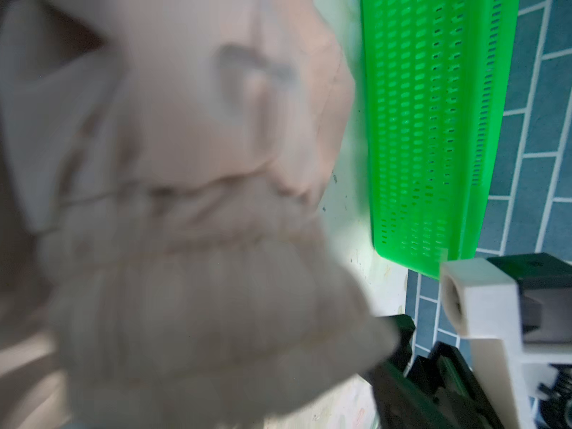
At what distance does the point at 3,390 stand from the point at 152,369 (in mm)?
69

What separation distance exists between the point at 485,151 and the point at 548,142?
0.351 ft

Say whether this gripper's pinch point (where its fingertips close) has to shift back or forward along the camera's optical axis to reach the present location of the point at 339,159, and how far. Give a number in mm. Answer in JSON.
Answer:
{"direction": "forward", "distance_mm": 157}

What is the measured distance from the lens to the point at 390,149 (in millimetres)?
271

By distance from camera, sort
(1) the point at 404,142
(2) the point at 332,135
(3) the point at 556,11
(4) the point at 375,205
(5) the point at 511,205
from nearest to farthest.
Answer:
(2) the point at 332,135 < (1) the point at 404,142 < (4) the point at 375,205 < (3) the point at 556,11 < (5) the point at 511,205

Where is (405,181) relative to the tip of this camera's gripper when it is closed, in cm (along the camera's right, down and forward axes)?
(13.5, -8.9, 18.2)

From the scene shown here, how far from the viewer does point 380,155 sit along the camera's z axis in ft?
0.920

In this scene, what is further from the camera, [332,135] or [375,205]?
[375,205]

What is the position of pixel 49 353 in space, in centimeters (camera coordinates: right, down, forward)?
(-9.8, 5.3, 8.8)

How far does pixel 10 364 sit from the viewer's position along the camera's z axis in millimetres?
79

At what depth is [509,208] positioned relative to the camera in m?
0.461

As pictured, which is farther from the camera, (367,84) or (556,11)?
(556,11)

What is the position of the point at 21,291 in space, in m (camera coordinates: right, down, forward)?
(-0.098, 0.026, 0.080)

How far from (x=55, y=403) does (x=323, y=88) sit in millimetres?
241

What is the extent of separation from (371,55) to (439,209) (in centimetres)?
15.8

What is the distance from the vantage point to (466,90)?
0.216 meters

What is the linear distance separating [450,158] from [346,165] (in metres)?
0.092

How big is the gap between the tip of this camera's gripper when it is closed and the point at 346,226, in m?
0.203

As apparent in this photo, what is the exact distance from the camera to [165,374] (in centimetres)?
6.7

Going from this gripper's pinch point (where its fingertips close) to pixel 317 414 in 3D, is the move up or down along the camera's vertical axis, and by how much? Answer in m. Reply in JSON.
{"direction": "down", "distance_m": 0.160}

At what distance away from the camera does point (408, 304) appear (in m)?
0.563

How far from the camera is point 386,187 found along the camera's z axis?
28.8 cm

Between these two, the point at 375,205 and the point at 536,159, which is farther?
the point at 536,159

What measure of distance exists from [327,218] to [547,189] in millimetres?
426

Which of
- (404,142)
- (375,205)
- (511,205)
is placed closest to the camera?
(404,142)

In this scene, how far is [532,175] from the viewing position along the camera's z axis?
43.5 cm

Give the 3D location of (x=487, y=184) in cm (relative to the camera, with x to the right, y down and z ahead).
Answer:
(31.7, -4.3, 40.8)
